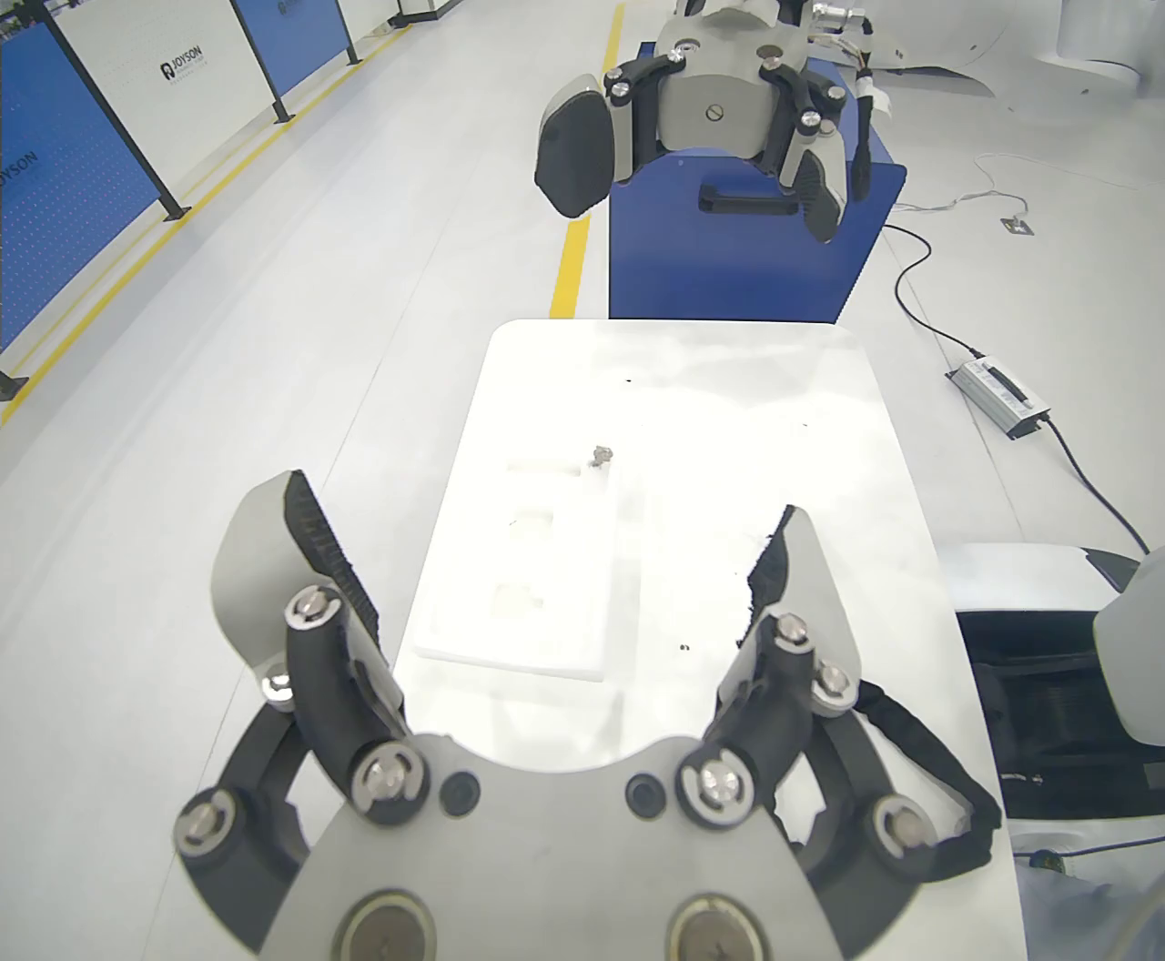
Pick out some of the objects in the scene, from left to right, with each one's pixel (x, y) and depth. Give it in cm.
1. small metal part: [197, 832]; 6.1 cm
2. small metal part: [313, 606]; 8.1 cm
3. small metal part: [390, 771]; 6.0 cm
4. small metal part: [392, 925]; 4.8 cm
5. small metal part: [460, 794]; 5.9 cm
6. small metal part: [644, 794]; 5.9 cm
7. small metal part: [712, 927]; 4.7 cm
8. small metal part: [722, 793]; 5.8 cm
9. small metal part: [789, 627]; 8.4 cm
10. small metal part: [899, 824]; 6.1 cm
11. silver power adapter: [990, 385]; 126.8 cm

